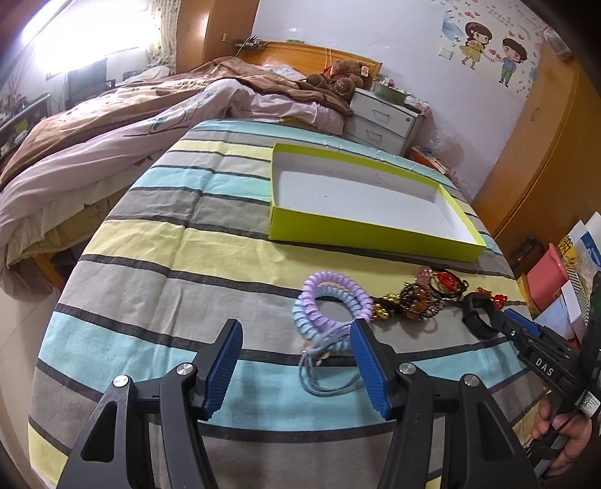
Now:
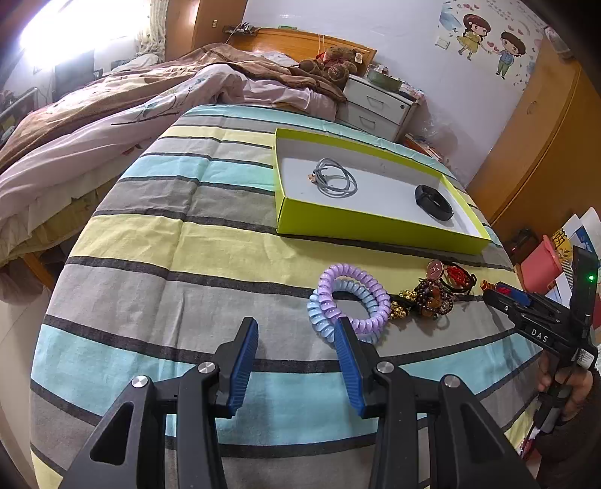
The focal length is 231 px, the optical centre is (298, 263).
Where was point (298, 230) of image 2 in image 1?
[289, 237]
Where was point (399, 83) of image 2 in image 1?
[404, 95]
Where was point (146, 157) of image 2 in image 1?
[155, 169]
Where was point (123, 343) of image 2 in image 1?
[125, 329]
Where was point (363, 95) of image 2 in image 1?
[369, 108]
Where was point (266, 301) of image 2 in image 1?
[254, 299]
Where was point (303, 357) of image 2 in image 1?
[284, 350]
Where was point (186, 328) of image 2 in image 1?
[181, 319]
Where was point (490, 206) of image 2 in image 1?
[496, 216]
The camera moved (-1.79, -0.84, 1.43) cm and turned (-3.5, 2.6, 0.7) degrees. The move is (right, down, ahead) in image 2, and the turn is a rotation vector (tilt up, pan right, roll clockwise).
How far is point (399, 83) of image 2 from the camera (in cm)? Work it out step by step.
Match in image 1: (404, 95)
Lens distortion: too large to triangulate
Estimated depth: about 90.1 cm
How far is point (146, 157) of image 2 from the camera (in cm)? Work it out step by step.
Match in image 1: (155, 169)
Lens distortion: too large to triangulate
Estimated depth: about 20.3 cm
